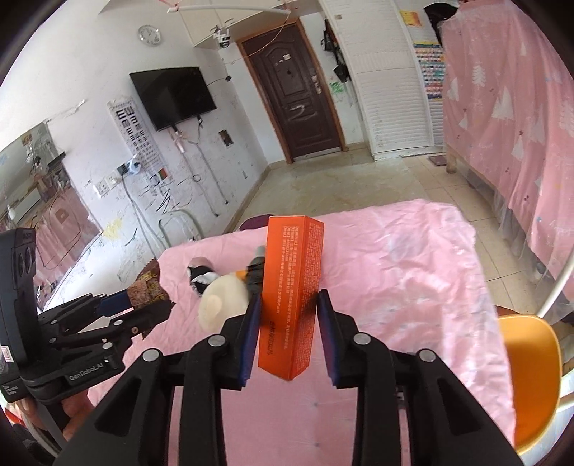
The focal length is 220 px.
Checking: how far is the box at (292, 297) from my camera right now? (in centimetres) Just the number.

11

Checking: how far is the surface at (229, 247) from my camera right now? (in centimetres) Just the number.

38

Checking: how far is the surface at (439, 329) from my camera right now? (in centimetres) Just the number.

14

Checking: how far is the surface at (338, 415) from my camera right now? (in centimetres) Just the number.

13

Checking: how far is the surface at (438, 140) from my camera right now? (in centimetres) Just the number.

188

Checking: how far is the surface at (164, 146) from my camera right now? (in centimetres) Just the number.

132

